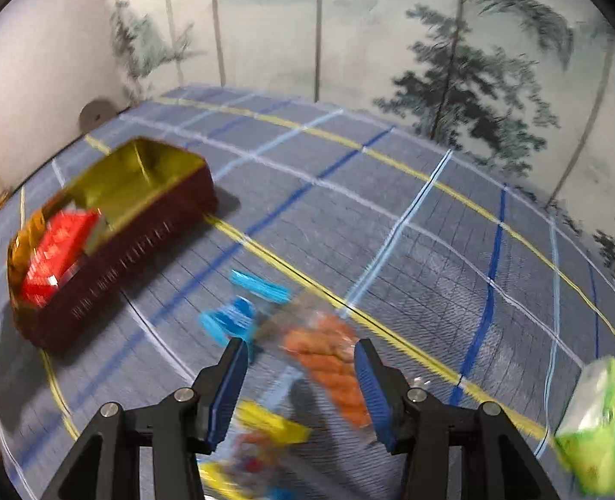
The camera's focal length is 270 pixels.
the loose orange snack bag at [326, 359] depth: 14.6 cm
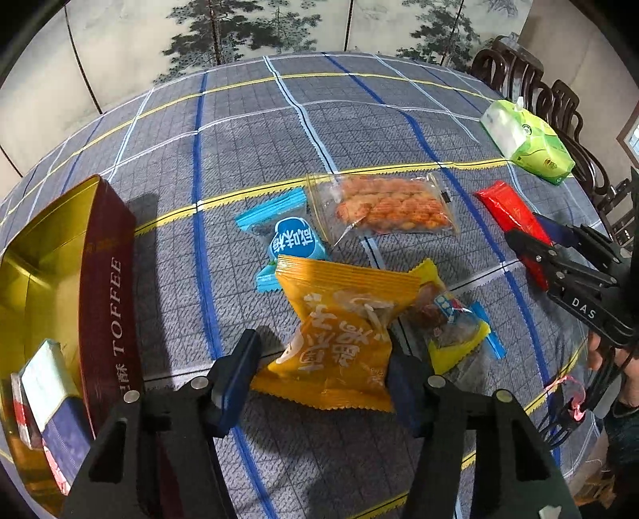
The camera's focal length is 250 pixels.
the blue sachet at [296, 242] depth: 12.2 cm
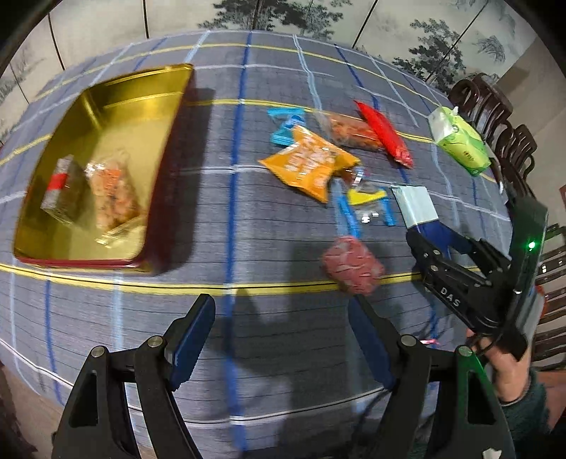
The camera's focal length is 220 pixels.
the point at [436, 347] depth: 17.9 cm
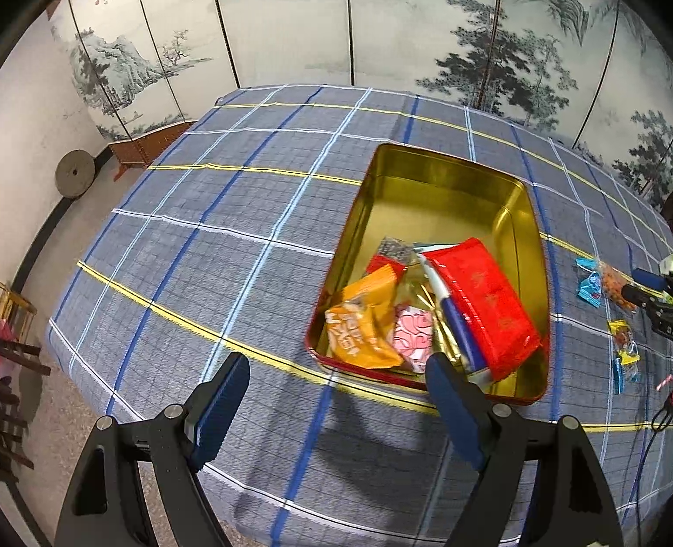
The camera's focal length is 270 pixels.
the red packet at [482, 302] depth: 16.4 cm
